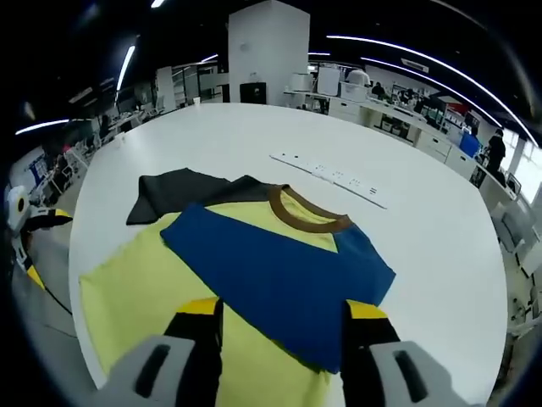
- camera to the blue sleeve located at (279, 271) distance pls
1: 30 cm
2: 62 cm
3: 43 cm
4: 20 cm
- 4
- How far away does pixel (268, 199) sit from the point where this was shot?
1: 30 cm
2: 85 cm
3: 143 cm
4: 50 cm
- 1
- Estimate the distance that separates pixel (202, 182) and the blue sleeve located at (279, 271).
1: 25 cm
2: 41 cm
3: 67 cm
4: 111 cm
- 1
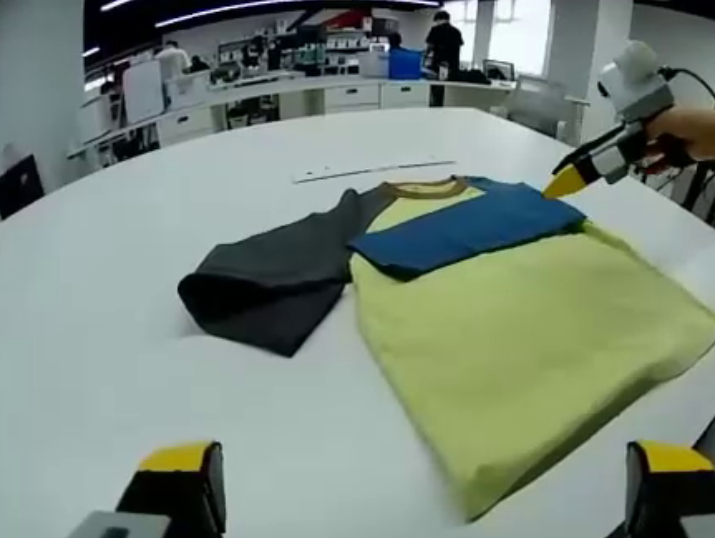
- camera to the garment located at (538, 332) distance pls
1: 25 cm
2: 48 cm
- 1
- How far away does pixel (423, 316) sit from the point where this was shot?
1: 44 cm
2: 18 cm
3: 12 cm
4: 28 cm
- 4
- Estimate the distance that separates pixel (515, 45) and pixel (423, 316).
1: 382 cm
2: 138 cm
3: 230 cm
4: 635 cm
- 4
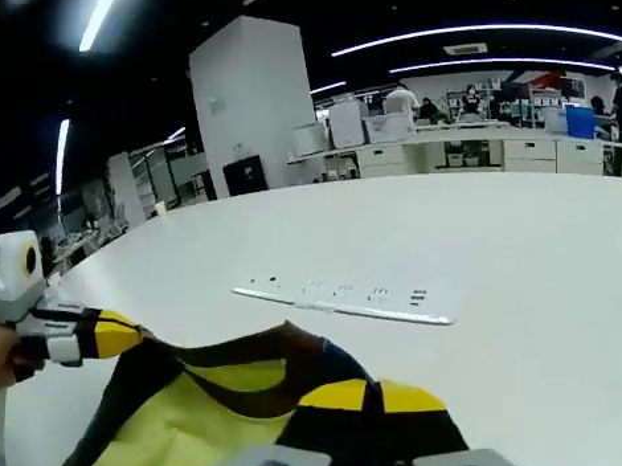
- camera to pixel (532, 257) distance pls
1: 37 cm
2: 25 cm
3: 17 cm
- 2
- How far away does the yellow cloth located at (196, 425) sit from the point where this was shot?
1: 32 cm
2: 17 cm
3: 59 cm
- 2
- Estimate the distance that separates the yellow cloth located at (196, 425) and pixel (248, 101).
1: 287 cm
2: 562 cm
- 1
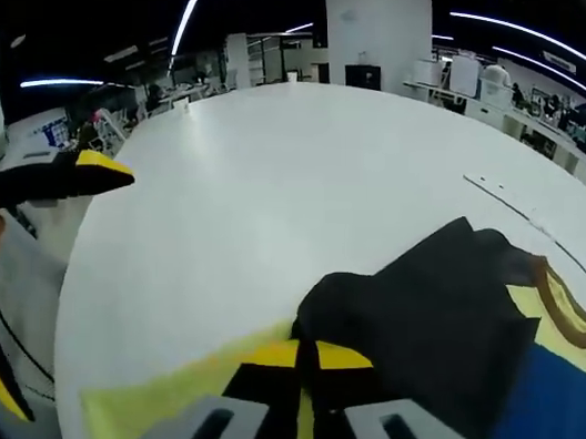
- camera to pixel (218, 67) distance pls
1: 477 cm
2: 236 cm
- 1
- How far away does pixel (450, 108) sit from the point where this was shot?
1: 270 cm
2: 80 cm
3: 147 cm
- 1
- Estimate the distance that separates the garment located at (458, 325) and pixel (296, 298).
1: 12 cm
2: 8 cm
3: 6 cm
4: 4 cm
- 1
